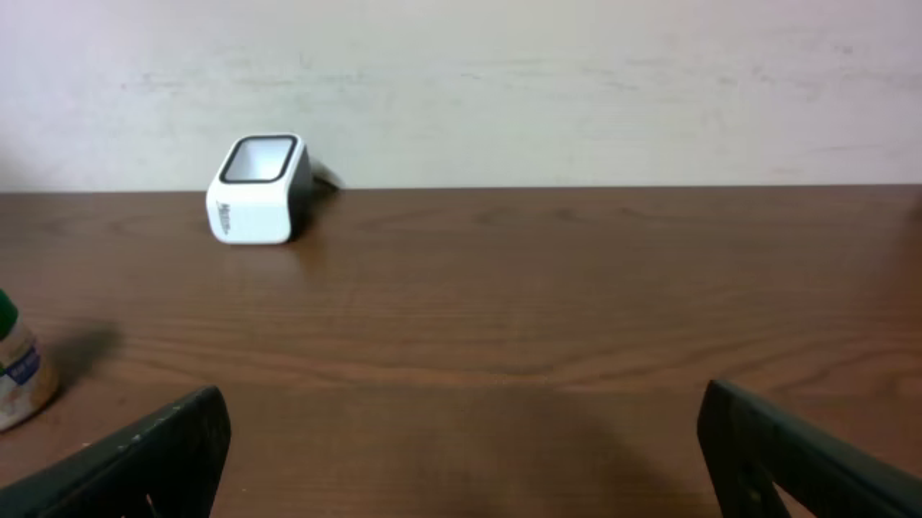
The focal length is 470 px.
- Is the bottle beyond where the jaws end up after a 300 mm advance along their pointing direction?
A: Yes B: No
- B: No
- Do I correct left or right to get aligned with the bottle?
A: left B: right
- A: left
